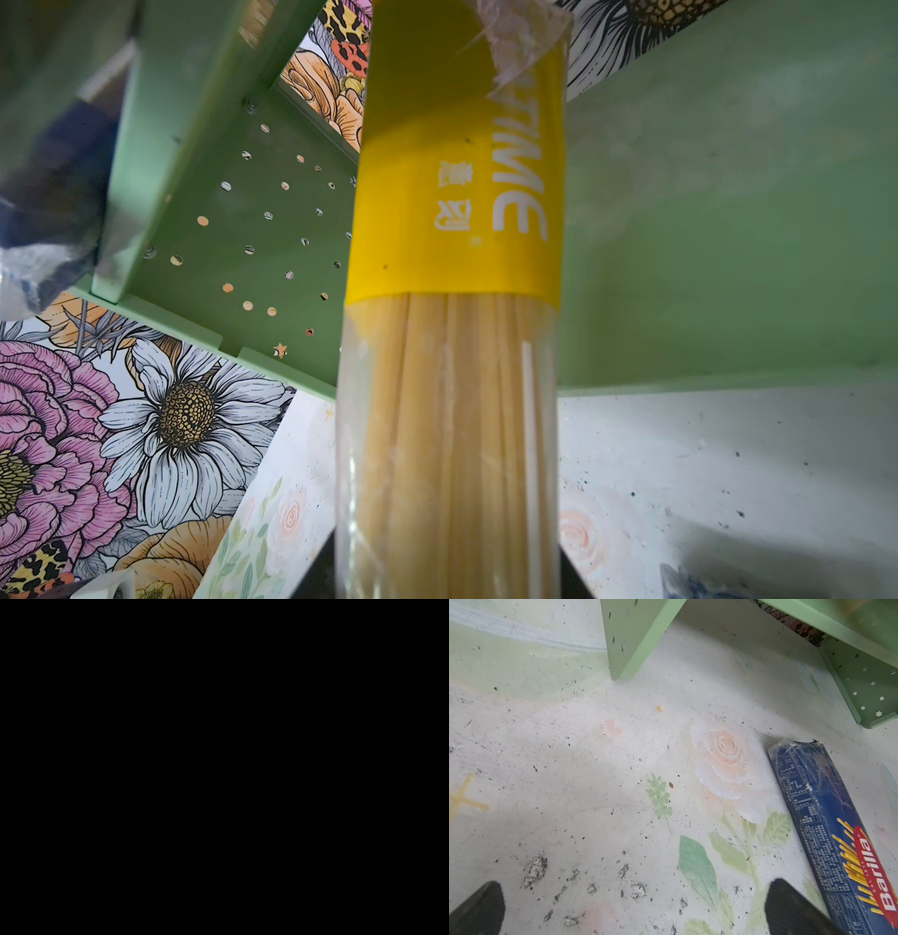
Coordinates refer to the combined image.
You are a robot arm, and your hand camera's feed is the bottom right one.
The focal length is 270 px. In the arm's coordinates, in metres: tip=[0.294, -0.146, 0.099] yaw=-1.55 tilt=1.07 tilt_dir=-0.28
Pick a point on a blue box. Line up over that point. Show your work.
Blue box: pixel (840, 852)
Where the gripper would land: (564, 907)
Offset right in the picture ≈ 0.247 m
Offset up in the picture ≈ 0.040 m
Picture right, in the arm's axes = (cos(yaw), sin(yaw)) = (cos(-1.55), sin(-1.55)) = (0.021, -1.000)
Picture up, in the arm's axes = (-sin(yaw), cos(yaw)) = (1.000, 0.021)
Move = offset right × picture right + offset up × picture up = 0.247 × (0.021, -1.000) + 0.040 × (1.000, 0.021) = (0.045, -0.246) m
New position = tip + move = (0.294, -0.146) + (0.045, -0.246) = (0.339, -0.392) m
Distance to move = √(0.045² + (-0.246)²) = 0.250 m
Lined up before the move (within 0.02 m)? 0.250 ≥ 0.02, so no
